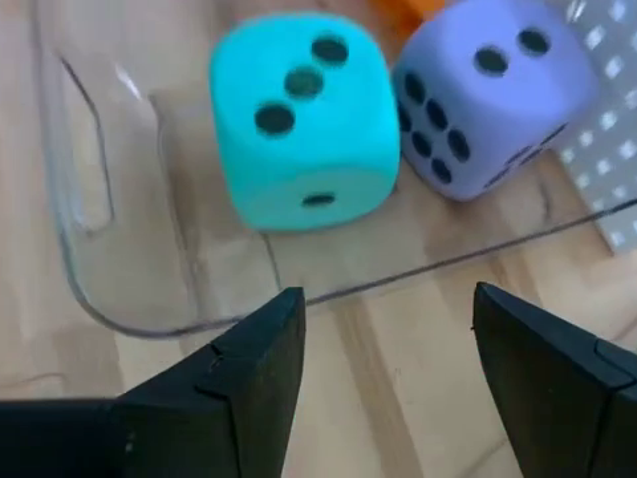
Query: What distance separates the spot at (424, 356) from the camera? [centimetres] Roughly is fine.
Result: 24 cm
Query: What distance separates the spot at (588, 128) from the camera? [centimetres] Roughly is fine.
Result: 24 cm
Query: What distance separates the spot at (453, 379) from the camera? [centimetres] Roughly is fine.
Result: 23 cm
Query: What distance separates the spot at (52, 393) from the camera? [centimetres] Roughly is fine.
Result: 23 cm
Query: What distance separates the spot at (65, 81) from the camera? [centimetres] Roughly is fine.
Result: 28 cm
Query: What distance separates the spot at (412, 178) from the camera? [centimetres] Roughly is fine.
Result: 27 cm
